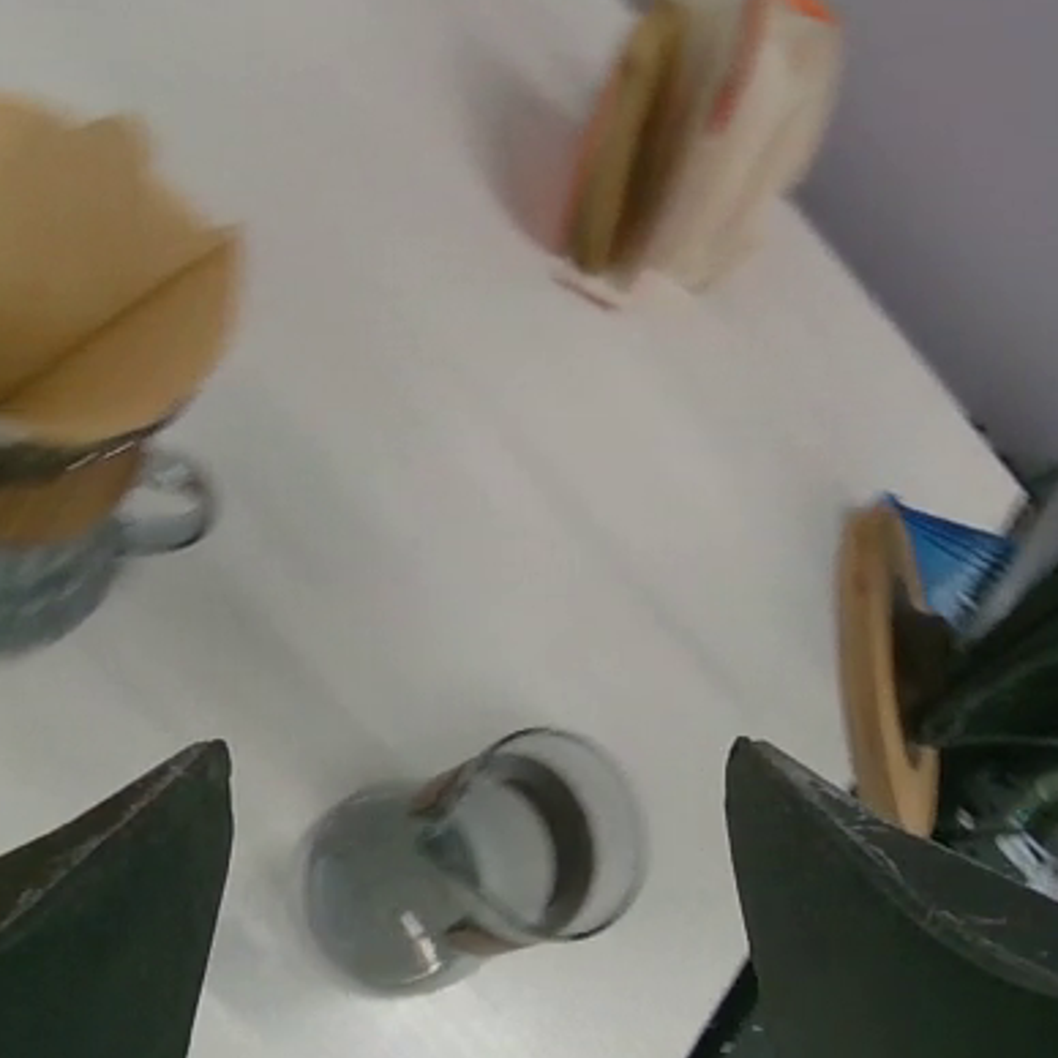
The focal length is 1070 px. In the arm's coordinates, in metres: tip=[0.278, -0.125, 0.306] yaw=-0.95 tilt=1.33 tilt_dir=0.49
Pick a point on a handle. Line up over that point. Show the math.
Handle: pixel (173, 475)
Going straight down, the gripper lands at: (114, 977)
Offset right in the image ≈ -0.003 m
Offset up in the image ≈ 0.216 m
Image right, in the arm's axes = (cos(yaw), sin(yaw)) = (cos(-0.95), sin(-0.95)) = (0.582, -0.813)
Image up, in the arm's axes = (-sin(yaw), cos(yaw)) = (0.813, 0.582)
Move = offset right × image right + offset up × image up = -0.003 × (0.582, -0.813) + 0.216 × (0.813, 0.582) = (0.174, 0.128) m
Target = tip + move = (0.278, -0.125) + (0.174, 0.128) = (0.452, 0.003) m
Distance to move = √(0.174² + 0.128²) = 0.216 m
Lined up already (within 0.02 m)? 0.216 ≥ 0.02, so no
